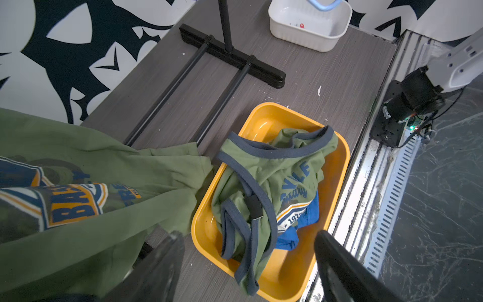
Operator: What horizontal-and-vertical displacement aligns the gripper with the yellow tray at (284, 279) (cm)?
Robot: right: 8.0 cm; down: 30.9 cm
Operator: Tool tip moves 30 cm along its heading. Still short of the yellow tray afterwards?
Robot: no
